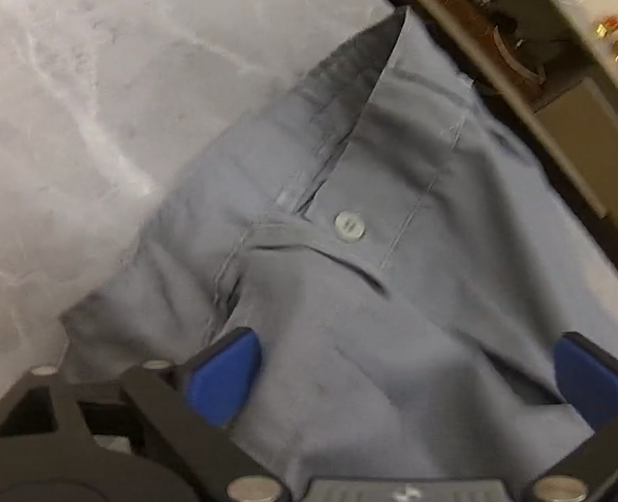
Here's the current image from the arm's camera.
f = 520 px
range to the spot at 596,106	1.288m
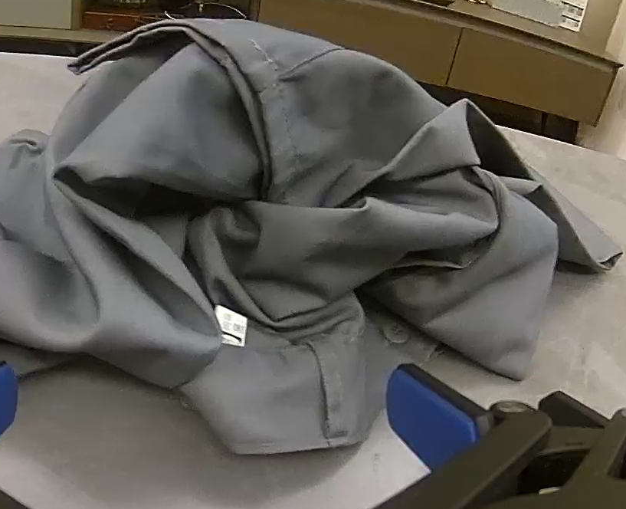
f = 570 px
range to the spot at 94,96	0.248m
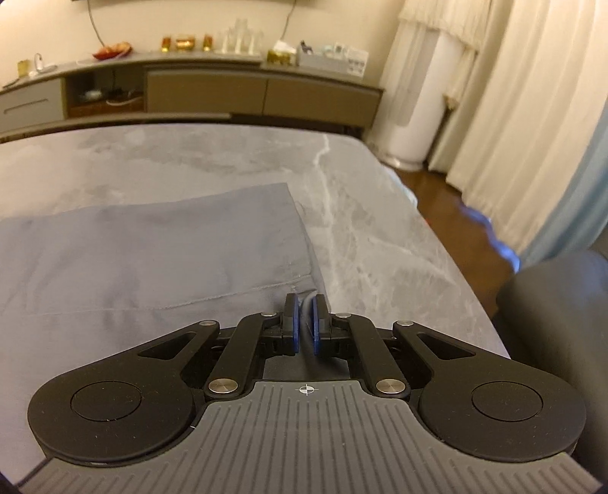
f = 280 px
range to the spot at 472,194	1.324m
